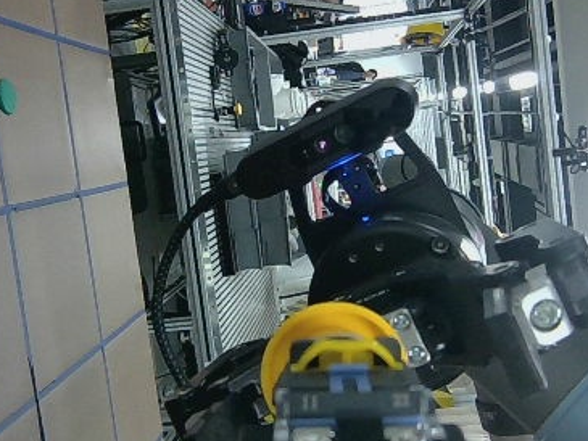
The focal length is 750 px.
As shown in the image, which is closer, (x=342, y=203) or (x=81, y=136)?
(x=342, y=203)

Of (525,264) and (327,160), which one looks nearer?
(525,264)

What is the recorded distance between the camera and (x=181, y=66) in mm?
1976

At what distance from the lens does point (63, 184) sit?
3.587 ft

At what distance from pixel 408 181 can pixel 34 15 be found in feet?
2.93

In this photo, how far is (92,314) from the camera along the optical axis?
1.16m

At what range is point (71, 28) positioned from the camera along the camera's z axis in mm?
1193

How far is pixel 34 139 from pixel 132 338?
17.66 inches

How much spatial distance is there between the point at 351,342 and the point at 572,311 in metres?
0.10

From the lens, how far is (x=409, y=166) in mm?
335

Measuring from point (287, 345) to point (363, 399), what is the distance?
51 millimetres

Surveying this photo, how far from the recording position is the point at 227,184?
325 mm

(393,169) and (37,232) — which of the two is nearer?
(393,169)

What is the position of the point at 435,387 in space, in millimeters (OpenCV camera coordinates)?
(51, 60, 269)

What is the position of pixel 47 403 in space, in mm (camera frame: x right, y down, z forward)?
(-320, 237, 975)

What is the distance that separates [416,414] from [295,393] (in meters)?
0.02

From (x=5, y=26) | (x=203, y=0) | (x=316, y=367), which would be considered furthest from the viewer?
(x=203, y=0)

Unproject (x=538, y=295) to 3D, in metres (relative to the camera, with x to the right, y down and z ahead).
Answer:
(0.078, 0.024, 0.240)

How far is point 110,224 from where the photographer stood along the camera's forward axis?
4.170ft

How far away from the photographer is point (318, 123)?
304mm

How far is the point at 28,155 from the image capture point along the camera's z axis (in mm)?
987

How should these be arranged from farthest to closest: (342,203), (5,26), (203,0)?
1. (203,0)
2. (5,26)
3. (342,203)

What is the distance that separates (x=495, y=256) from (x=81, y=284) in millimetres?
912
